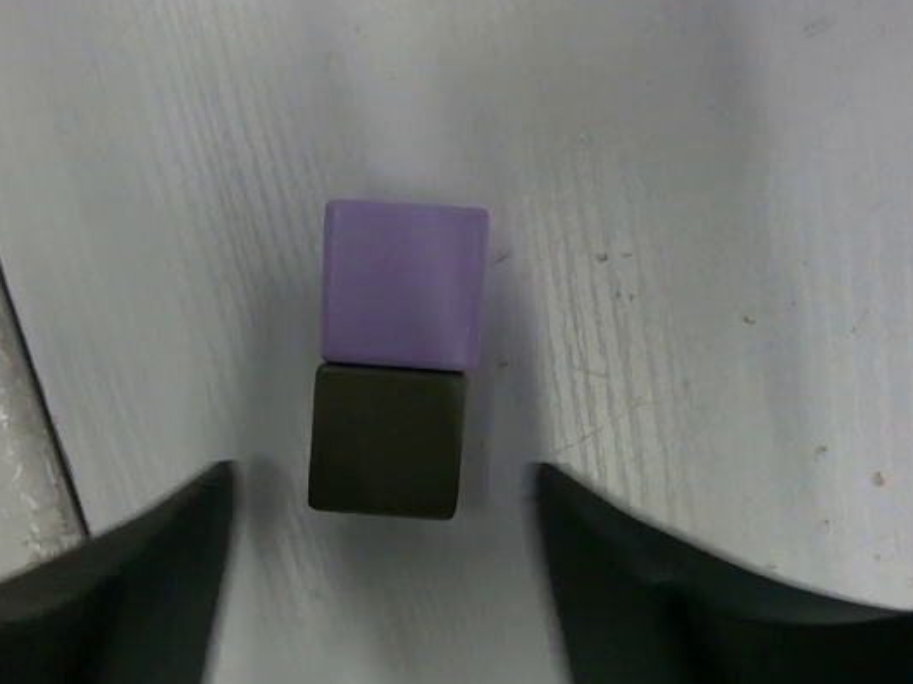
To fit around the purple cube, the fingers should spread 2.8 cm.
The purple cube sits 12.2 cm from the camera.
